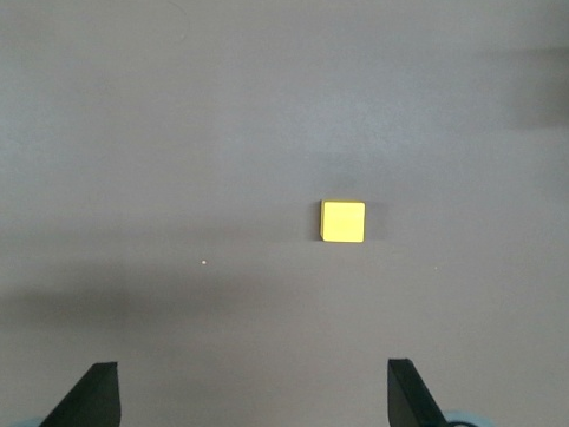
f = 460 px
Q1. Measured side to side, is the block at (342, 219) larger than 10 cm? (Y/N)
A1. N

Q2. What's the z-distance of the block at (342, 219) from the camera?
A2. 22.0 in

